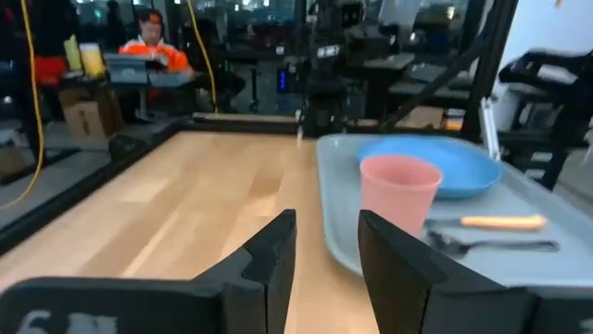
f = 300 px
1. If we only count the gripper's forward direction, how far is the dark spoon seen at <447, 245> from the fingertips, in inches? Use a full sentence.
Moving straight along its axis, the tool tip reaches the level of the dark spoon seen at <447, 245> after 8.5in.
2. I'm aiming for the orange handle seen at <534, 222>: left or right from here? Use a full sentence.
The orange handle seen at <534, 222> is positioned to the gripper's right.
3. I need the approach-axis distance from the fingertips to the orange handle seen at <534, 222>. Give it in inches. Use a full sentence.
Projected onto the approach axis, the distance from the fingertips to the orange handle seen at <534, 222> comes to 10.2in.
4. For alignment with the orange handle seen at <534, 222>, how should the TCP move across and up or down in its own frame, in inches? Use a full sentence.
The alignment correction needed for the orange handle seen at <534, 222> in gripper coordinates is 12.1in to the right and 5.8in down.
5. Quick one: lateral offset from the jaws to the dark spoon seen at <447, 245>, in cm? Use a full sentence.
To line the gripper up with the dark spoon seen at <447, 245>, it needs to move 17.1cm to the right.
